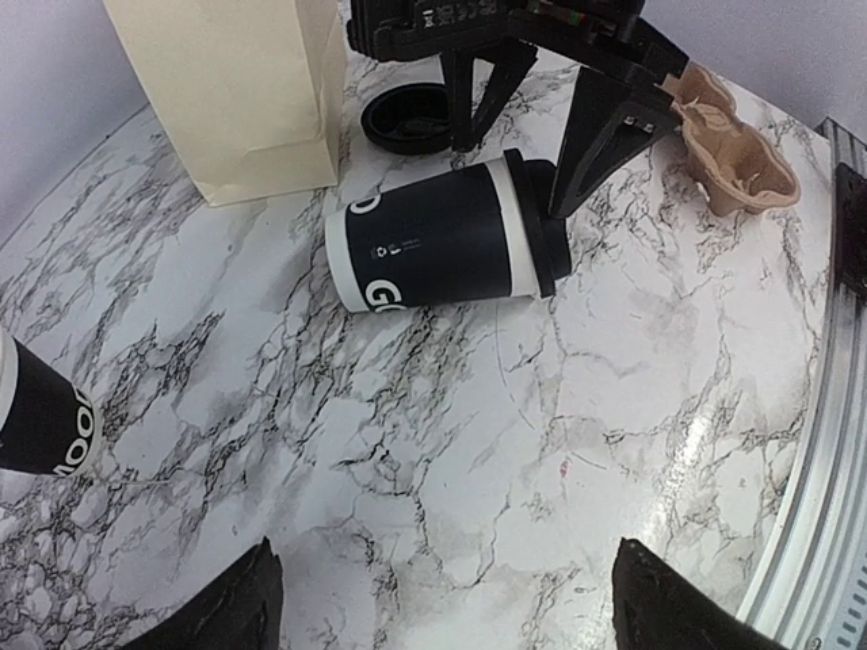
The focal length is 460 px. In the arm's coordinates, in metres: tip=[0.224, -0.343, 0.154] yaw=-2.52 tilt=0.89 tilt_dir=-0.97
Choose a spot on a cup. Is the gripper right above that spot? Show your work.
Cup: at (440, 251)
Where the gripper would land: (444, 557)
Offset right in the image ≈ 0.000 m
Offset up in the image ≈ 0.148 m
Image right, in the arm's axes = (cos(yaw), sin(yaw)) = (cos(-2.52), sin(-2.52)) = (-0.813, -0.582)
Image up, in the arm's axes = (-sin(yaw), cos(yaw)) = (0.582, -0.813)
Move = offset right × image right + offset up × image up = 0.000 × (-0.813, -0.582) + 0.148 × (0.582, -0.813) = (0.086, -0.120) m
Goal = tip + move = (0.224, -0.343) + (0.086, -0.120) = (0.310, -0.463) m
Distance to move = √(0.086² + (-0.120)²) = 0.148 m
Lined up (within 0.02 m)? 0.148 ≥ 0.02, so no
